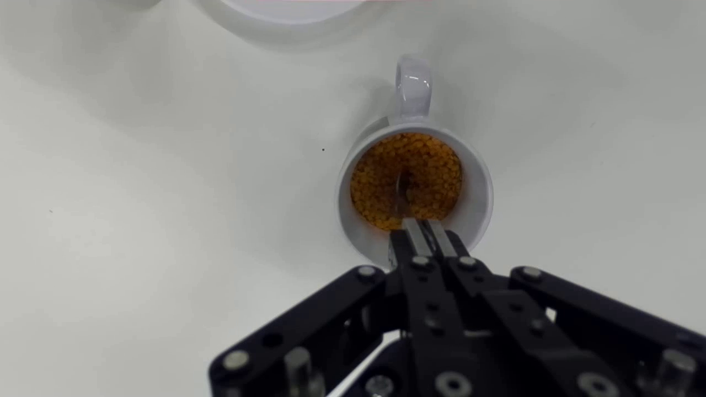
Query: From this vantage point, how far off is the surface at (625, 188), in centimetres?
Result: Close to 29.9 centimetres.
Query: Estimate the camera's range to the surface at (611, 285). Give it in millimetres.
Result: The surface at (611, 285) sits about 324 millimetres away.
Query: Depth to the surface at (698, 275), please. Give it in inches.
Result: Roughly 12.4 inches.
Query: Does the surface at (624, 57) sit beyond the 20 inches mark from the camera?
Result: no
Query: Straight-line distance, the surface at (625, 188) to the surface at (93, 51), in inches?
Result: 17.1 inches or so.
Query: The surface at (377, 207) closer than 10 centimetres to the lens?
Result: no
